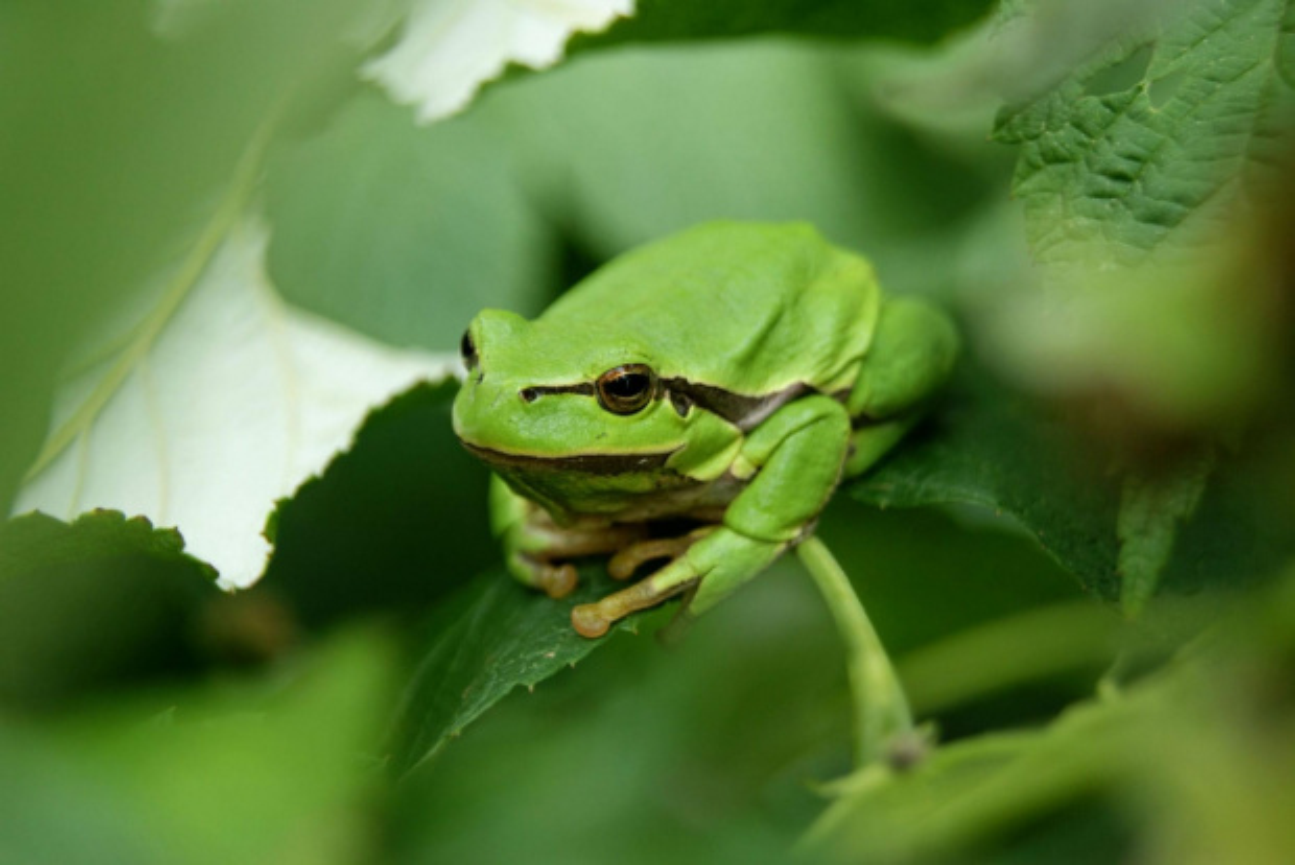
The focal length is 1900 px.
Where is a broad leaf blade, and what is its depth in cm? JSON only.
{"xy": [216, 410], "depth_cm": 14.5}
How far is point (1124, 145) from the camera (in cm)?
12.0
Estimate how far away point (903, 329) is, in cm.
15.1
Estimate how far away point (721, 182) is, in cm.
19.0
